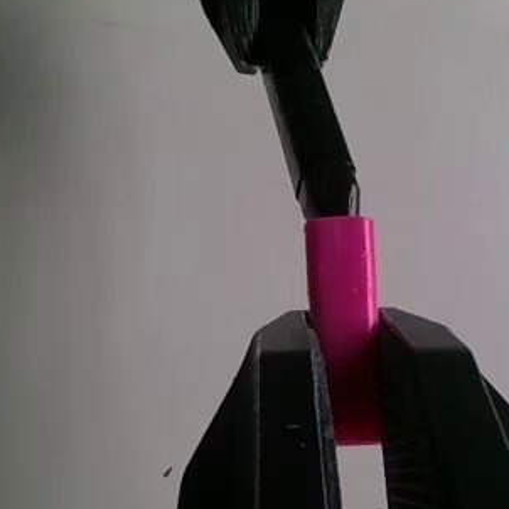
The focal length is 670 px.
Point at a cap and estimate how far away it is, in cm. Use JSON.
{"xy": [341, 302], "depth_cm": 9.2}
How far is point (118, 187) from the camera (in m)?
0.190
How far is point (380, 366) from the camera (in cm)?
9.1
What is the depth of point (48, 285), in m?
0.171
